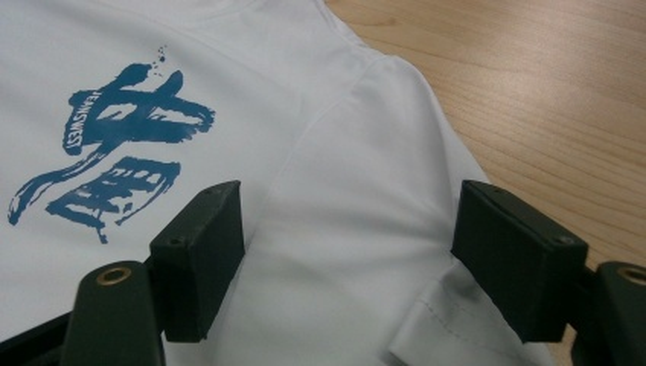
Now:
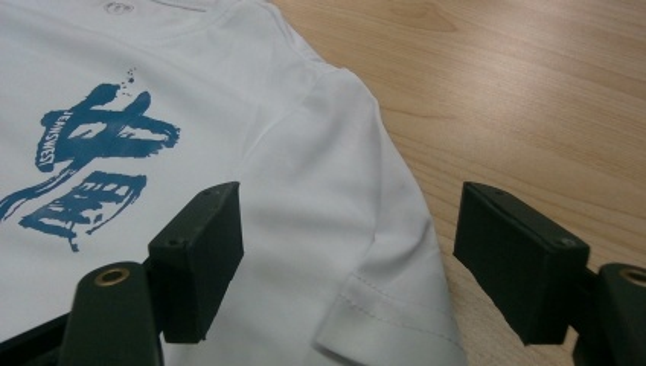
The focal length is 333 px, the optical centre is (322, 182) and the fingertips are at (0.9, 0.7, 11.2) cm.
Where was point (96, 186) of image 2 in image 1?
[127, 173]
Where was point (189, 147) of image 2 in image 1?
[226, 132]
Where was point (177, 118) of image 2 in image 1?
[212, 100]
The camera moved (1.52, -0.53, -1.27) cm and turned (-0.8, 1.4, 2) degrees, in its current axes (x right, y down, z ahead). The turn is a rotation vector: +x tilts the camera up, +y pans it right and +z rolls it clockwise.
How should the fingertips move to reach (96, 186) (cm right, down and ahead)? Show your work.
Same point in image 1: (127, 173)
Lens distortion: small
With the camera's turn undone = (127, 173) rotated by (0.8, -1.4, -2) degrees = (116, 175)
Parallax in x = 116 - 96 = 20 px
Pixels from centre = 116 - 322 = -206 px
Depth = (focal length * move right - pixels from centre * move ahead) / parallax = (333 * 1.52 - (-206) * (-1.27)) / 20 = (506.16 - 261.62) / 20 = 244.54 / 20 = 12.2 cm
Right of the camera = (x - centre x) * depth / focal length = (96 - 322) * 12.2 / 333 = -8.3 cm
Down from the camera = (y - centre y) * depth / focal length = (186 - 182) * 12.2 / 333 = 0.1 cm
Offset = (right, down, depth) - fingertips = (-8.3, 0.1, 12.2) - (0.9, 0.7, 11.2) = (-9.2, -0.6, 1.0) cm
Between the fingers? no
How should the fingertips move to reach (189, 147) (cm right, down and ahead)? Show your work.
Same point in image 1: (226, 132)
Lens distortion: small
With the camera's turn undone = (226, 132) rotated by (0.8, -1.4, -2) degrees = (215, 130)
Parallax in x = 215 - 189 = 26 px
Pixels from centre = 215 - 322 = -107 px
Depth = (focal length * move right - pixels from centre * move ahead) / parallax = (333 * 1.52 - (-107) * (-1.27)) / 26 = (506.16 - 135.89) / 26 = 370.27 / 26 = 14.2 cm
Right of the camera = (x - centre x) * depth / focal length = (189 - 322) * 14.2 / 333 = -5.7 cm
Down from the camera = (y - centre y) * depth / focal length = (147 - 182) * 14.2 / 333 = -1.5 cm
Offset = (right, down, depth) - fingertips = (-5.7, -1.5, 14.2) - (0.9, 0.7, 11.2) = (-6.6, -2.2, 3.0) cm
Between the fingers? no
